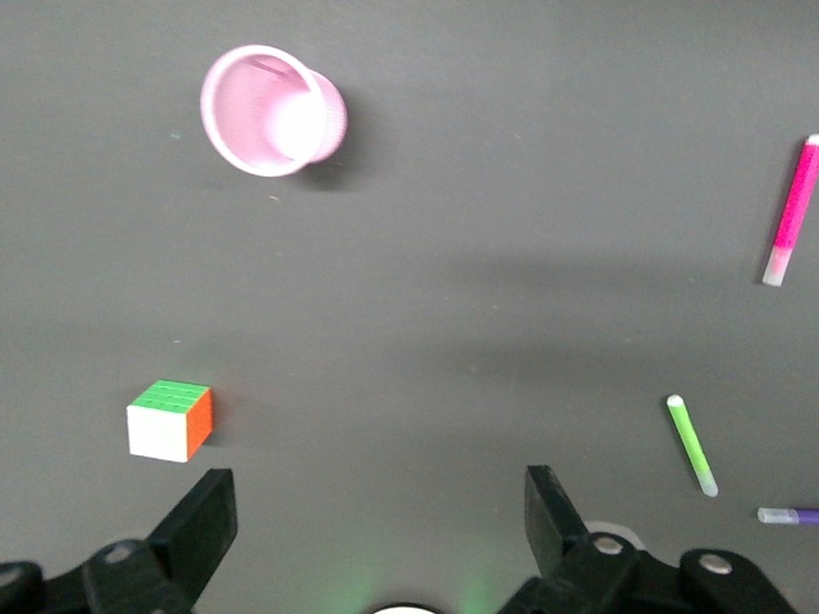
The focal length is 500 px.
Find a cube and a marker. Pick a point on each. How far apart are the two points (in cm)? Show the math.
Cube: pixel (172, 415), depth ≈ 50.6 cm
Marker: pixel (675, 403), depth ≈ 51.5 cm
Difference in the image plane ≈ 52.1 cm
Depth difference = 51.5 - 50.6 = 0.9 cm
Distance = √(difference in the image plane² + depth difference²) = √(52.1² + 0.9²) = 52.1 cm
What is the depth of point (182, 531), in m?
0.117
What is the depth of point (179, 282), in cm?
51.9
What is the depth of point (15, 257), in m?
0.523
